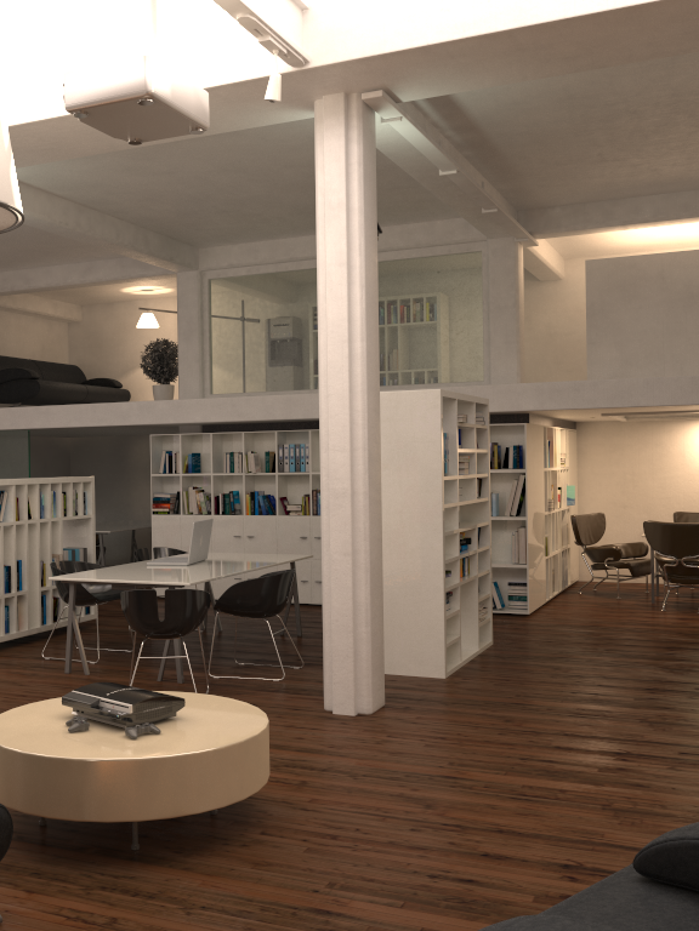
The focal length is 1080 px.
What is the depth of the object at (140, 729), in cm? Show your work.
Opposite edges: (125, 734), (159, 728)
Actual span ≈ 18.8 cm
Span in the image = sqrt((159 - 125)^2 + (734 - 728)^2) = 35 px
Distance from the camera = focal length * actual span / span in the image = 1080 * 18.8 / 35 = 580.1 cm
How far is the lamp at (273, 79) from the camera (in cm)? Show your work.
Opposite edges: (275, 54), (271, 102)
Actual span ≈ 34.4 cm
Span in the image = sqrt((275 - 271)^2 + (102 - 54)^2) = 48 px
Distance from the camera = focal length * actual span / span in the image = 1080 * 34.4 / 48 = 774.0 cm
